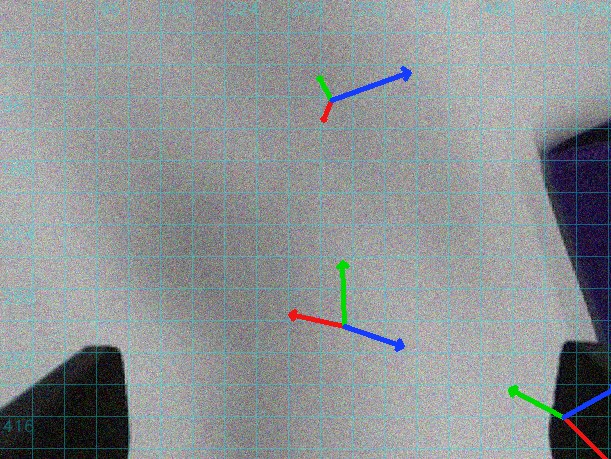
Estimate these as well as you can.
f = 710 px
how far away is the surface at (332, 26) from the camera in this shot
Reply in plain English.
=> Approximately 0.287 m.
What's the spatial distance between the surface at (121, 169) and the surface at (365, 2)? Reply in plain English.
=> They're about 0.120 m apart.
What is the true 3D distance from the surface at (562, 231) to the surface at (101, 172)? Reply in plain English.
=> It comes to 0.190 m.
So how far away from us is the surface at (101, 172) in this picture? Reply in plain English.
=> Maybe 0.282 m.
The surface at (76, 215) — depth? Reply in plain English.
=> 0.282 m or so.
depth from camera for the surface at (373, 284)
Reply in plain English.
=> That's 0.290 m.
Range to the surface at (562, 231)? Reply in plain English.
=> About 0.295 m.
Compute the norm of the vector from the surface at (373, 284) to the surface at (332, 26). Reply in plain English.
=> Roughly 0.107 m in a straight line.
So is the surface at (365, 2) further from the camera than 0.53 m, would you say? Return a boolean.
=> False
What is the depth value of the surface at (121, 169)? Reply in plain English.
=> 0.282 m.
